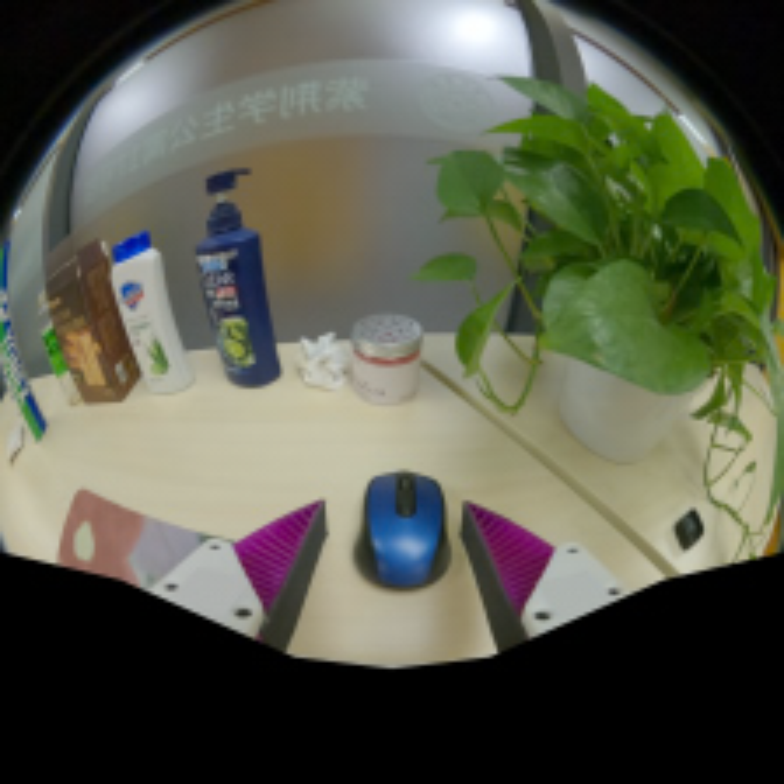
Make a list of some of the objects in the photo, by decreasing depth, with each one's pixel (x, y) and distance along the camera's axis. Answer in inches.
crumpled white tissue: [320, 365]; 12.8 in
white bottle: [166, 376]; 11.6 in
glass jar: [386, 351]; 10.8 in
dark blue pump bottle: [229, 264]; 9.2 in
blue computer mouse: [404, 533]; 6.5 in

